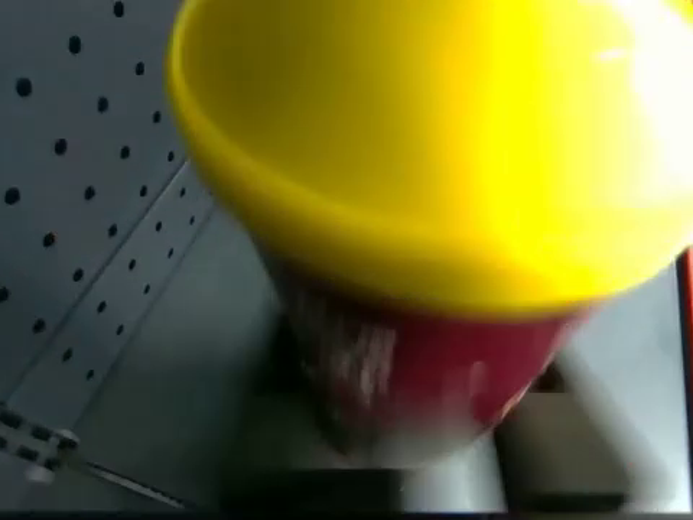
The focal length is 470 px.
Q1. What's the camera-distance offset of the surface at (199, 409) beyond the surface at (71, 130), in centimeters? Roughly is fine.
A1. 4 cm

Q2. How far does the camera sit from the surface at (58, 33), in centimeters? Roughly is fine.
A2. 17 cm

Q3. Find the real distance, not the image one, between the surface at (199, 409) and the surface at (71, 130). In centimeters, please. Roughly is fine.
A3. 14 cm

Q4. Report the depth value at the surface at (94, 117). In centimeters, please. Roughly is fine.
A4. 20 cm

